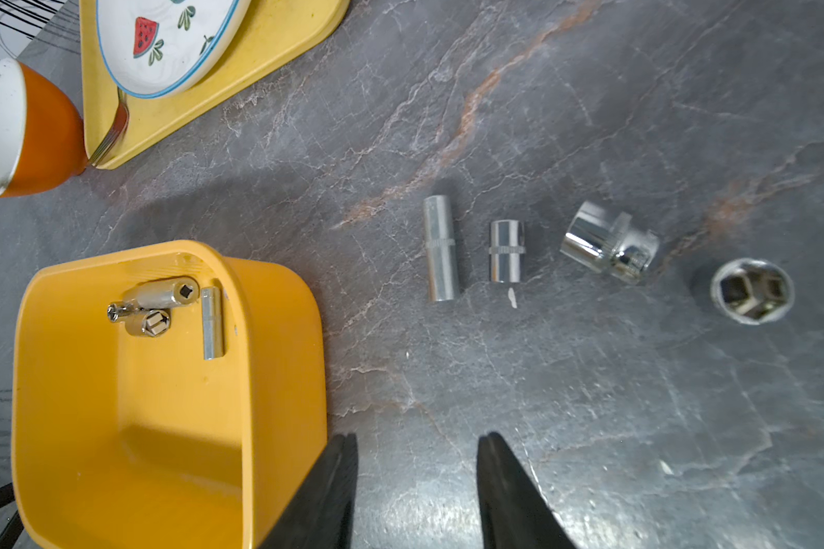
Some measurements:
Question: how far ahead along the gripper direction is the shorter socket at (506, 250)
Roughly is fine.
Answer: Around 7 centimeters to go.

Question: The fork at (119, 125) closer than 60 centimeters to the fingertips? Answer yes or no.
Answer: Yes

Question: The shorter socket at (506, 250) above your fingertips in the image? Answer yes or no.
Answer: Yes.

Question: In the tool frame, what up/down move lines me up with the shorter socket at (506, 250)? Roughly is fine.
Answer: Go 2 centimeters up.

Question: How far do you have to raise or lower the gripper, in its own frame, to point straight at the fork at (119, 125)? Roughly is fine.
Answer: It's 4 centimeters up in the gripper's frame.

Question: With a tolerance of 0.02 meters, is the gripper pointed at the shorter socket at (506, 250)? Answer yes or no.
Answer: No

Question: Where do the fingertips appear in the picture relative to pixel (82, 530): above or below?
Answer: In the picture, the fingertips are above pixel (82, 530).

